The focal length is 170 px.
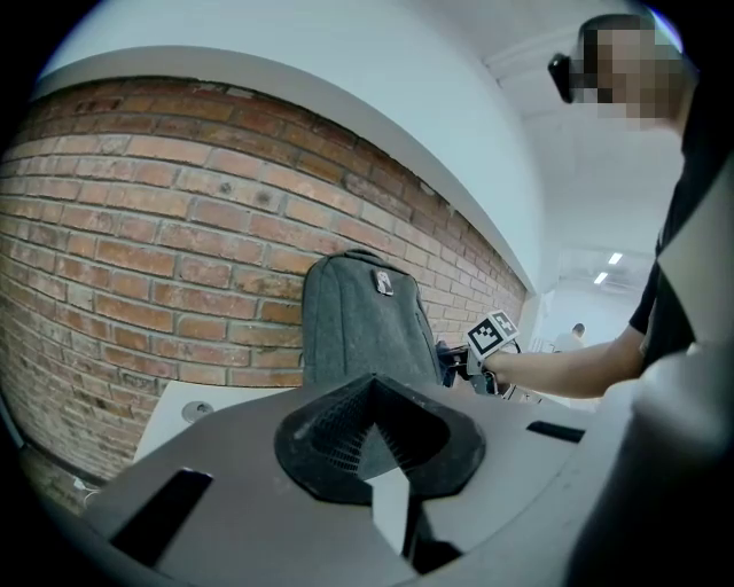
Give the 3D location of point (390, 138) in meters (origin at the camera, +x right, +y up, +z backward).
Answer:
(0.051, 0.361, -0.325)

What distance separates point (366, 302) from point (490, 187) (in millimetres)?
626

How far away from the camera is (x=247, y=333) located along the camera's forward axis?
328 mm

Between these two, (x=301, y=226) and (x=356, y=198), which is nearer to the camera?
(x=301, y=226)

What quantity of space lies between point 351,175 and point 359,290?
0.304 m

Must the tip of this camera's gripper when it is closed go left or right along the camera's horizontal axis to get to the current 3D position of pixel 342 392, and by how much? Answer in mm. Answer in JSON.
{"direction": "left", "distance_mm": 22}

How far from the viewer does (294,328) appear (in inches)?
15.11

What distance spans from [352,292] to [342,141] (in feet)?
1.288

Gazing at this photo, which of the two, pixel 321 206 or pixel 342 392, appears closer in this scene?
pixel 342 392

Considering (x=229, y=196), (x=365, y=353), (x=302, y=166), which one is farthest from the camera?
(x=302, y=166)

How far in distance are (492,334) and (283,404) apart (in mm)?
332

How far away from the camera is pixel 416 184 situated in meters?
0.505

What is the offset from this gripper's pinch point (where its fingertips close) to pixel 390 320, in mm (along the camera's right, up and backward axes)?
(32, 0, -200)

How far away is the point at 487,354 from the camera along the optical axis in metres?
0.266

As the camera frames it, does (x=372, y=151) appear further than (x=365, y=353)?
Yes

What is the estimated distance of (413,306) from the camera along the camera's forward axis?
37.2 cm

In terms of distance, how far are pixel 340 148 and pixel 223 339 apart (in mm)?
529

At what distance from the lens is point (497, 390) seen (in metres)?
0.266

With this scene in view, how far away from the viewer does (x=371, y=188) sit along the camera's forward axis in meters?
0.427

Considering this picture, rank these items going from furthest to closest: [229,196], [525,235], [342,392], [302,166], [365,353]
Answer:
[525,235] → [302,166] → [229,196] → [365,353] → [342,392]

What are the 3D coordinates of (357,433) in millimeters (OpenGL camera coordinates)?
(-7, -85, -86)

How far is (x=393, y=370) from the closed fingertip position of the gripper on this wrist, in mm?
149

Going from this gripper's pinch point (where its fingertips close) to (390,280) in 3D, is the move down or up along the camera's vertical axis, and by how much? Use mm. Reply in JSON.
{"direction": "up", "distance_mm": 79}

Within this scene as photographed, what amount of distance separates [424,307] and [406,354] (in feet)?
1.250

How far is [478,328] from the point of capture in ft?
0.950

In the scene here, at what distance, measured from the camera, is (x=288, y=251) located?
1.156ft

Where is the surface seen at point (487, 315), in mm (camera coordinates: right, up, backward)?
(221, -46, -282)
